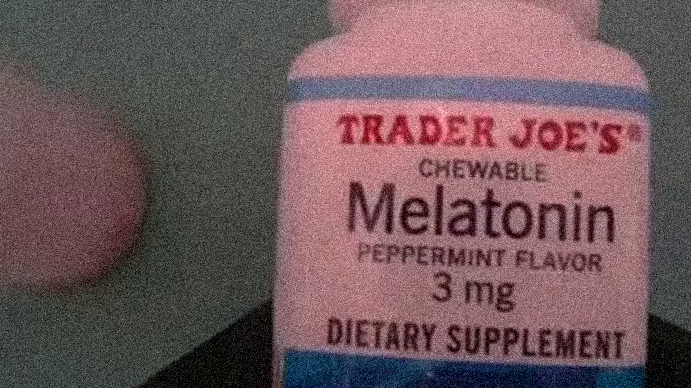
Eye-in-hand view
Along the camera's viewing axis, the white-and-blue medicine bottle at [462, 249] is 72 mm out.
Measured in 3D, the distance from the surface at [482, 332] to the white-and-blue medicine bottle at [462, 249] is 10 mm.
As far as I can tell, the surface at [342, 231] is 75 mm from the camera.
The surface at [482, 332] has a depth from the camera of 71 mm.
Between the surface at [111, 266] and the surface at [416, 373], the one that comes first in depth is the surface at [416, 373].
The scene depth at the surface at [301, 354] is 76 mm.
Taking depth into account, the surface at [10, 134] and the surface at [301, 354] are 47 mm apart.
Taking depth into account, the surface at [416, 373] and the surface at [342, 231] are 19 mm apart.
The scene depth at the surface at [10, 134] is 84 mm.
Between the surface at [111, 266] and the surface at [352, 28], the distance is 70 mm.
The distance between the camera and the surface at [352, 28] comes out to 86 mm.
